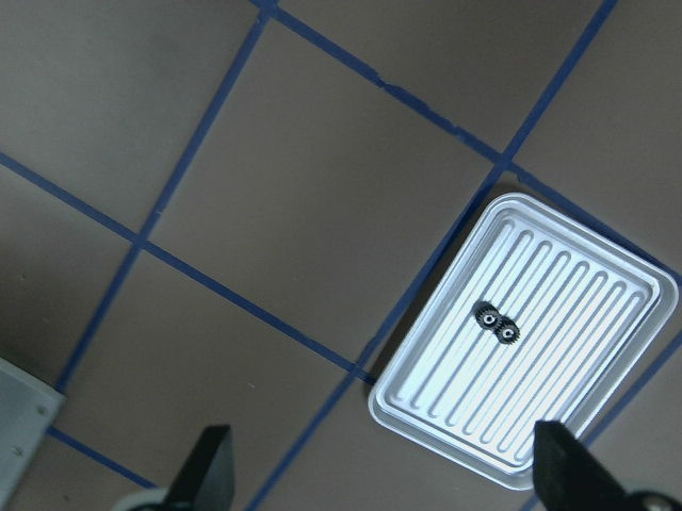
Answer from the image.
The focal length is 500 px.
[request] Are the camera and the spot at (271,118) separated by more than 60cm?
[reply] nope
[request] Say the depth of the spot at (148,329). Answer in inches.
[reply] 19.3in
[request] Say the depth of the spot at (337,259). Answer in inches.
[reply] 18.2in
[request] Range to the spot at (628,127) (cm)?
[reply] 42.0cm
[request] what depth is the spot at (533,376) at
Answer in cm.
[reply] 47.7cm
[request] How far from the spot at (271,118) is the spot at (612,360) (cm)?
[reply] 38.8cm
